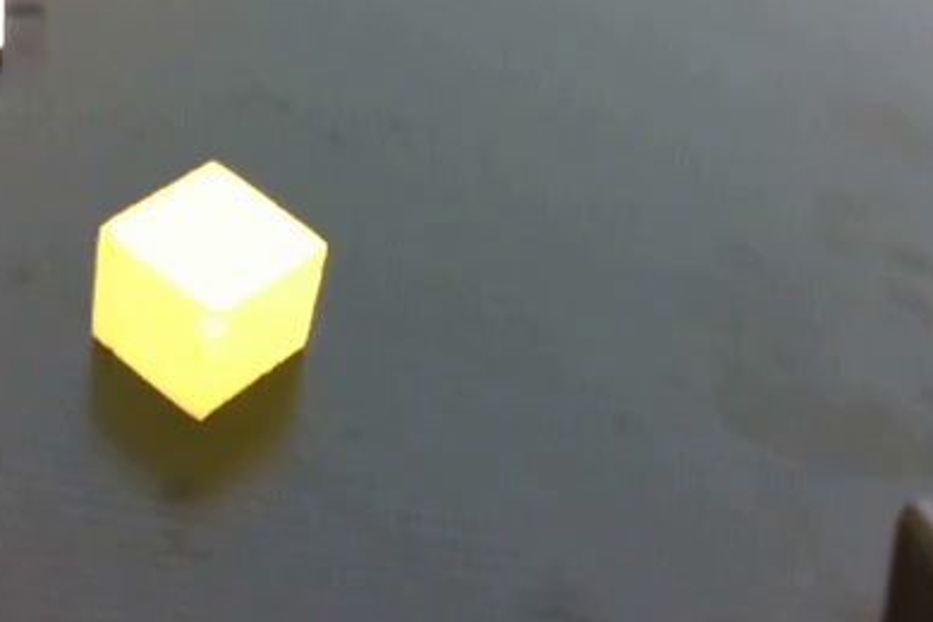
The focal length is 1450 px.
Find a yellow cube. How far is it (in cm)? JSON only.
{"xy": [209, 273], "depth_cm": 31.6}
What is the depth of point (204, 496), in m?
0.314
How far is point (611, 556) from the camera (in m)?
0.328
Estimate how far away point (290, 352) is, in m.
0.347
